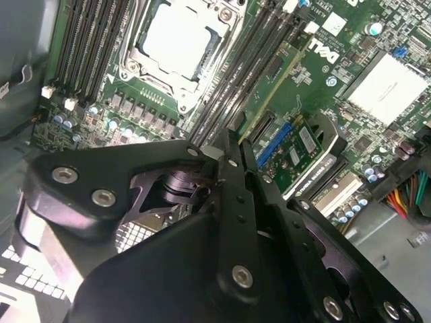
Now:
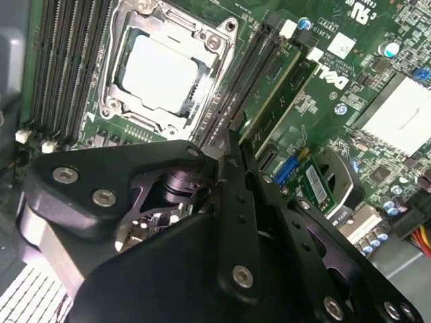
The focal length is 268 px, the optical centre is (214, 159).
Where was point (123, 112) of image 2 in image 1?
[141, 75]
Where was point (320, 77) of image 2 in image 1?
[315, 51]
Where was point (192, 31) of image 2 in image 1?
[208, 3]
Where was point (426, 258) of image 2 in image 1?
[400, 217]
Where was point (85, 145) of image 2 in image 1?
[102, 105]
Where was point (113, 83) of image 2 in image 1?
[134, 46]
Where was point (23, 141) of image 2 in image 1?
[48, 96]
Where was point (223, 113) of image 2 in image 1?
[229, 80]
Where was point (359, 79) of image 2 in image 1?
[348, 54]
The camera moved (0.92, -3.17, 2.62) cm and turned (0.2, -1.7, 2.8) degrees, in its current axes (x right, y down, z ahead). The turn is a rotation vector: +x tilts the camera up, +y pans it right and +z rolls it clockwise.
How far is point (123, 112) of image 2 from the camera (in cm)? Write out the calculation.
In image 1: (141, 75)
Lens distortion: small
Corrected for the turn = (141, 75) rotated by (-0.2, 1.7, -2.8) degrees = (146, 80)
Parallax in y = 80 − 112 = -32 px
Pixels from centre = 80 − 159 = -79 px
Depth = (focal length × move down − pixels from centre × move ahead) ÷ parallax = (268 × (-3.17) − (-79) × 2.62) ÷ (-32) = (-849.56 − (-206.98)) ÷ (-32) = -642.58 ÷ (-32) = 20.1 cm
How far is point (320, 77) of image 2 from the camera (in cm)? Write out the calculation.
In image 1: (315, 51)
Lens distortion: small
Corrected for the turn = (315, 51) rotated by (-0.2, 1.7, -2.8) degrees = (319, 46)
Parallax in y = 46 − 77 = -31 px
Pixels from centre = 46 − 159 = -113 px
Depth = (focal length × move down − pixels from centre × move ahead) ÷ parallax = (268 × (-3.17) − (-113) × 2.62) ÷ (-31) = (-849.56 − (-296.06)) ÷ (-31) = -553.5 ÷ (-31) = 17.9 cm
